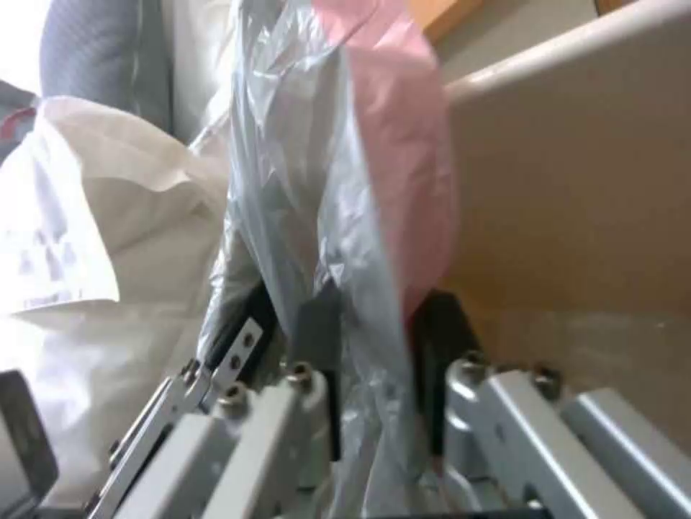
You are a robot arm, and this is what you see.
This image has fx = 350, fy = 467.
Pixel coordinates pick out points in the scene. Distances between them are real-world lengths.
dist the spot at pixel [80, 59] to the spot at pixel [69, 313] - 355 mm
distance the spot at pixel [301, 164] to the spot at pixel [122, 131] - 337 mm
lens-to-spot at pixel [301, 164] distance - 114 mm
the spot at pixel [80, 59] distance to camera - 538 mm
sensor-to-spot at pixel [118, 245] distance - 355 mm
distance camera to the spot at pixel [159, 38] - 598 mm
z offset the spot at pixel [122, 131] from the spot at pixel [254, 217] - 224 mm
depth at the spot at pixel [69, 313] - 353 mm
